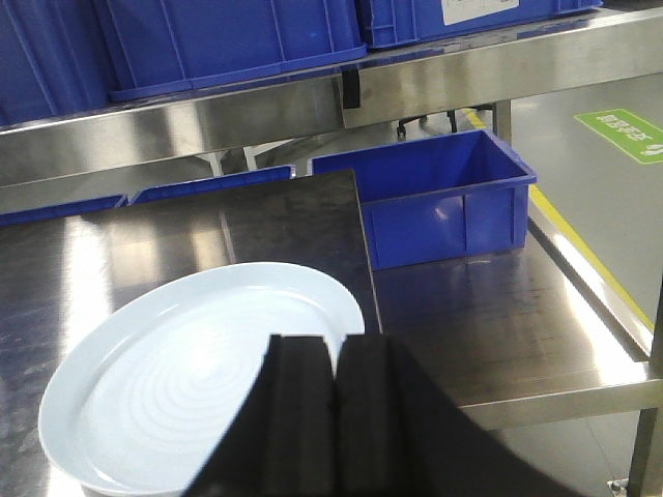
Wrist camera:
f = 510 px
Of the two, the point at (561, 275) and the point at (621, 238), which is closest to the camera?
The point at (561, 275).
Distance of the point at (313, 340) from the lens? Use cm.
11.0 centimetres.
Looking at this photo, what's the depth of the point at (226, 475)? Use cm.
7.4 centimetres.
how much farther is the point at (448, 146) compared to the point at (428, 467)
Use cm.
122.0 centimetres.
